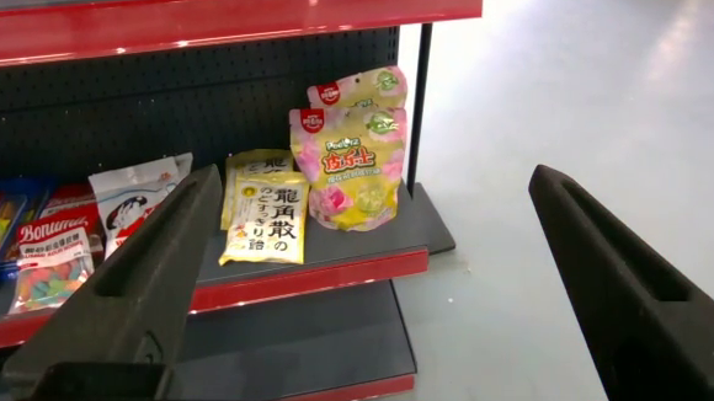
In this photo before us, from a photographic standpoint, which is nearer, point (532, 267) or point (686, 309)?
point (686, 309)

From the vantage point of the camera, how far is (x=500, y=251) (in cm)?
127.4

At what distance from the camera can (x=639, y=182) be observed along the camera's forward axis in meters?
1.503

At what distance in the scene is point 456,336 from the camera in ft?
3.569

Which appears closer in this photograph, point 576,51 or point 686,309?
point 686,309

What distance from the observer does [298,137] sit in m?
0.602

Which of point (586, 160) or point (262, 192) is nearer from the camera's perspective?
point (262, 192)

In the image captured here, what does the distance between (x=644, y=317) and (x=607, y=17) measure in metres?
2.705

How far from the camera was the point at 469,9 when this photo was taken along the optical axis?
0.364 m

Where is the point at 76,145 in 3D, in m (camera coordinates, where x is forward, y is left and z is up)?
(0.725, 0.515, 0.101)

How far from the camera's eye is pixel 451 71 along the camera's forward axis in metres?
1.870

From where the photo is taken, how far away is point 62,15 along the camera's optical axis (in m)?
0.304

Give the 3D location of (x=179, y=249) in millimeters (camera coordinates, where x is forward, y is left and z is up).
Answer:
(93, 41, -11)

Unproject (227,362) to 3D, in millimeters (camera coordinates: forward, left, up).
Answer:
(934, 300, -375)

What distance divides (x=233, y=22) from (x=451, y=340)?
0.974m

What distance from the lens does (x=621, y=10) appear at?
7.501ft

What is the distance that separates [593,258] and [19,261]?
2.547 ft

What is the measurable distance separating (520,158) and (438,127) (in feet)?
1.083

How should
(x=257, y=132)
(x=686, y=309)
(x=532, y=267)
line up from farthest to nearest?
1. (x=532, y=267)
2. (x=257, y=132)
3. (x=686, y=309)

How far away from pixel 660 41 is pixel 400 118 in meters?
2.229

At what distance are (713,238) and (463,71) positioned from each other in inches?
43.30

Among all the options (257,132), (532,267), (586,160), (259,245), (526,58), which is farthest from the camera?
(526,58)

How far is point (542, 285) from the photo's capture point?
1.193m
